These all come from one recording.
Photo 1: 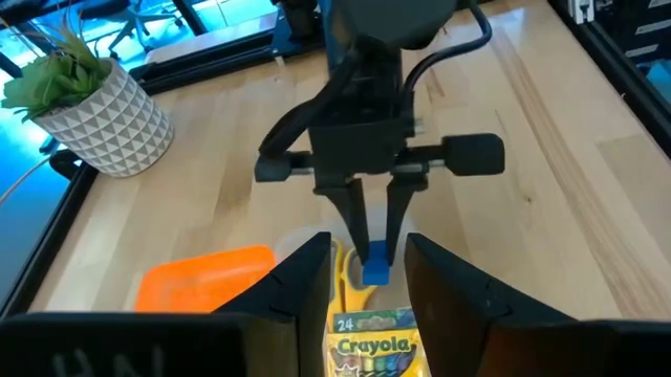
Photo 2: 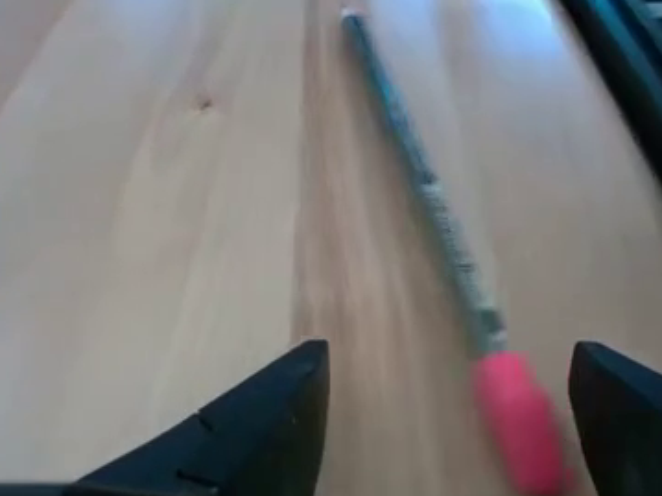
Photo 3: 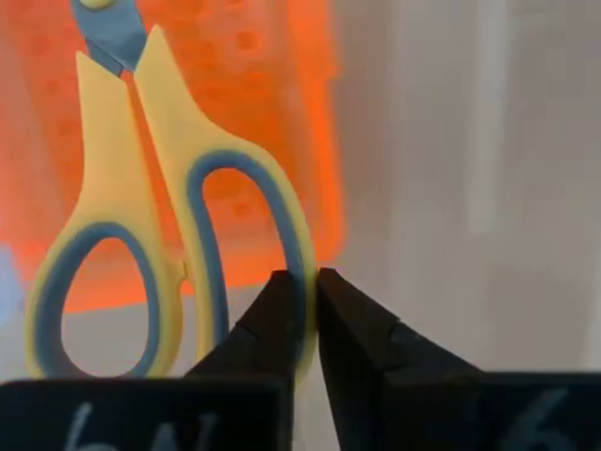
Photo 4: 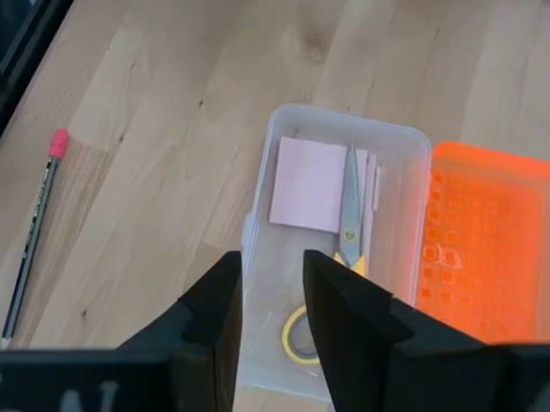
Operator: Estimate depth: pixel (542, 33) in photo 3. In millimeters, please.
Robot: Approx. 164 millimetres.
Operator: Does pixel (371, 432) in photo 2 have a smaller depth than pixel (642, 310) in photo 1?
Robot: Yep.
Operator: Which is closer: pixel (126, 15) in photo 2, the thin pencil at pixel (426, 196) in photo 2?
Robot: The thin pencil at pixel (426, 196) in photo 2.
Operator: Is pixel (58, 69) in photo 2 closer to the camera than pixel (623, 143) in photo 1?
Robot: Yep.
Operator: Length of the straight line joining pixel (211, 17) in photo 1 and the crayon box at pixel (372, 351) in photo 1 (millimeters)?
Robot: Approx. 2618 millimetres.
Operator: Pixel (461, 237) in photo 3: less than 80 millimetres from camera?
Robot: Nope.
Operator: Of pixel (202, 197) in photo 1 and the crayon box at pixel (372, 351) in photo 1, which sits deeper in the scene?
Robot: Pixel (202, 197) in photo 1.
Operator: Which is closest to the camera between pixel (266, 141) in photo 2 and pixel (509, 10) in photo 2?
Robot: Pixel (266, 141) in photo 2.
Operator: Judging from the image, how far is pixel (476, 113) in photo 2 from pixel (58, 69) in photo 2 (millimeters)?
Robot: Approx. 144 millimetres.
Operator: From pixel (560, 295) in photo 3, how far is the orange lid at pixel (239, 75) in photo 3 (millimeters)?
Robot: Approx. 175 millimetres.
